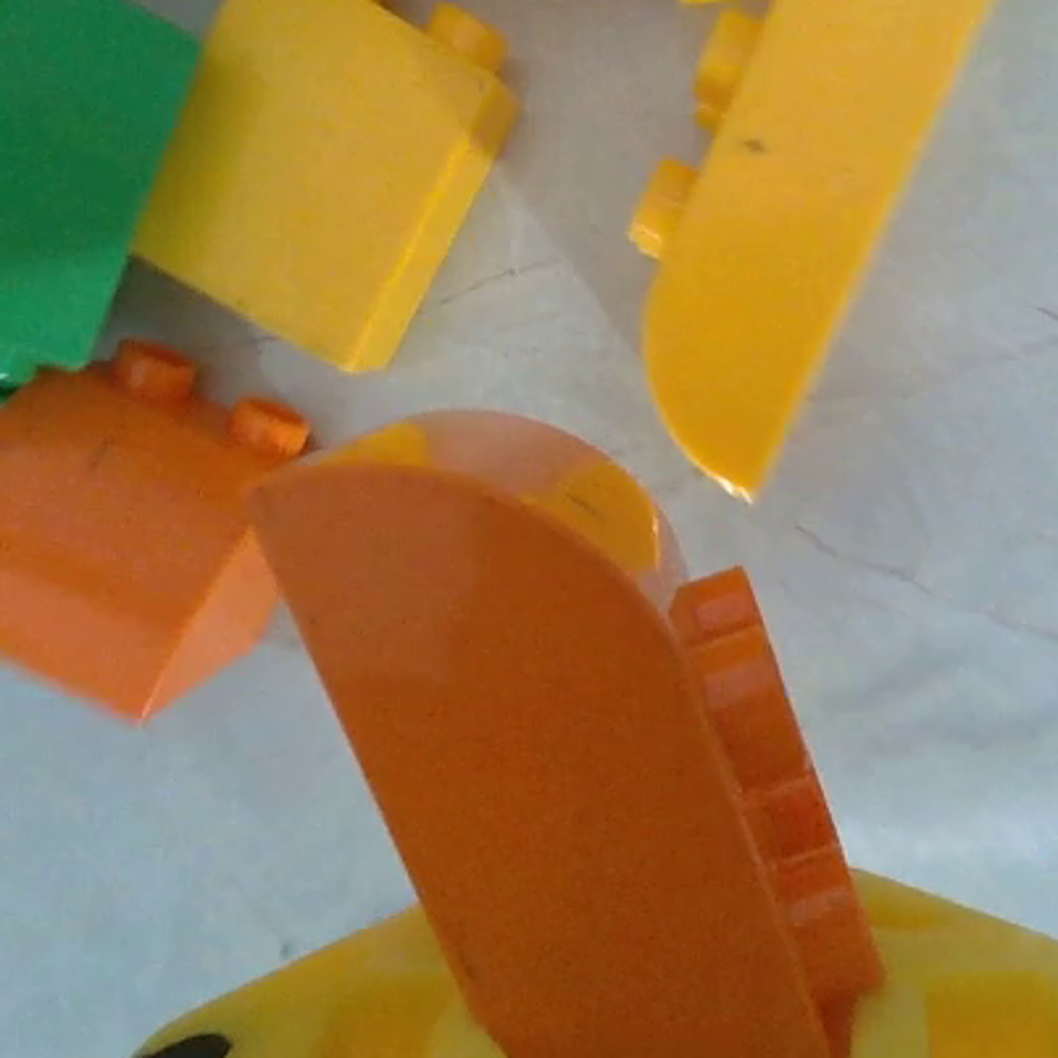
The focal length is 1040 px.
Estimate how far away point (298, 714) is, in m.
0.146
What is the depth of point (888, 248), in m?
0.132
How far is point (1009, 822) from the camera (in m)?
0.147
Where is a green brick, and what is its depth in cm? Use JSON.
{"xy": [19, 88], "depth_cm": 9.9}
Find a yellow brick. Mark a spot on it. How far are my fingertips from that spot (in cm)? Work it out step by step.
Where the fingertips would meet: at (694, 923), depth: about 9.3 cm
Yellow brick: at (340, 132), depth: about 11.6 cm
Ahead = object depth - fingertip depth = 11.6 - 9.3 = 2.3 cm
Right of the fingertips: about -4.0 cm
Down from the fingertips: about -8.0 cm
Distance = sqrt(ahead^2 + right^2 + down^2) = sqrt(2.3^2 + (-4.0)^2 + (-8.0)^2) = 9.2 cm
